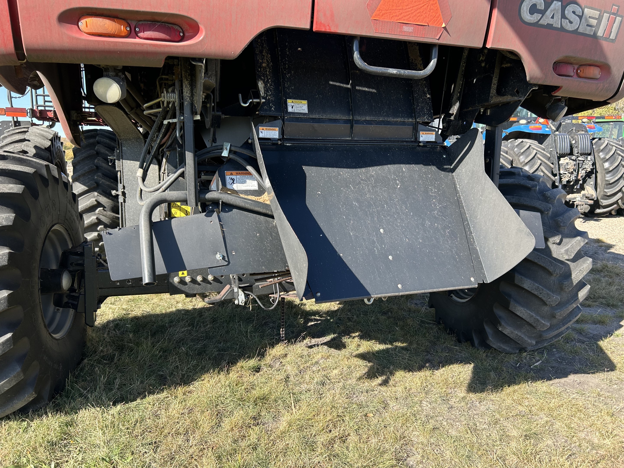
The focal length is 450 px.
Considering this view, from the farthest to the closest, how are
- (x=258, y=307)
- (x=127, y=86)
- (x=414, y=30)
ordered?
(x=258, y=307) > (x=127, y=86) > (x=414, y=30)

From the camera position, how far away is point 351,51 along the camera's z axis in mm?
2631

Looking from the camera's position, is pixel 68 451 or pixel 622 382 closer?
pixel 68 451

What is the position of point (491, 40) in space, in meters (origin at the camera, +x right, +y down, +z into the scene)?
(0.84, -0.90, 2.11)

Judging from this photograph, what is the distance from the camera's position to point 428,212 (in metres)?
2.57

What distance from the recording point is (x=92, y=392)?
2.50 meters

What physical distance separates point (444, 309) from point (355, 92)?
1.77 meters

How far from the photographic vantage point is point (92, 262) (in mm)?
2438

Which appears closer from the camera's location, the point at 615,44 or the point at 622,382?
the point at 615,44

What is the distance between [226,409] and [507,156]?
6.07m

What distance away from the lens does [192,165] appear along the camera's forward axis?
2174 mm

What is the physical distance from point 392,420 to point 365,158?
4.77 feet

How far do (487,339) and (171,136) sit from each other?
2.40m

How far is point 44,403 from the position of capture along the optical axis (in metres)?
2.29

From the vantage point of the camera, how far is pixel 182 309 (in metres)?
3.87

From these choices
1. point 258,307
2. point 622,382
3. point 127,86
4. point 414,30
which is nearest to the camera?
point 414,30

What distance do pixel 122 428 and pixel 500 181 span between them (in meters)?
2.71

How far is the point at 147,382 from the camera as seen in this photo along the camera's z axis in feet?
8.72

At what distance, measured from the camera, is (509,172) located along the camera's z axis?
125 inches

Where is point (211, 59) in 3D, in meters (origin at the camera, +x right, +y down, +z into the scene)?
(-0.48, -0.83, 2.15)

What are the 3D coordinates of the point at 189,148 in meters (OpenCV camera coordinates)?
(-0.58, -0.40, 2.14)

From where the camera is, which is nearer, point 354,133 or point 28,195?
point 28,195

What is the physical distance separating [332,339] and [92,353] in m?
1.64
